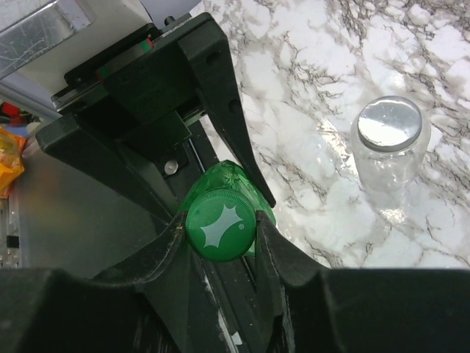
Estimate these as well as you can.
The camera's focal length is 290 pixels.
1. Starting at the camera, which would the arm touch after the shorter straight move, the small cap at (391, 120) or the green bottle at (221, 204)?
The green bottle
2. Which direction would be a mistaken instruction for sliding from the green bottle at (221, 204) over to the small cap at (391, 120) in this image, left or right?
Left
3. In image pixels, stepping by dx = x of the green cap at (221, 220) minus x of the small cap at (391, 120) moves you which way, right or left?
Left
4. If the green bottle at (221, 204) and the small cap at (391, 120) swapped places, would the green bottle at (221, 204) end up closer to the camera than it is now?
No
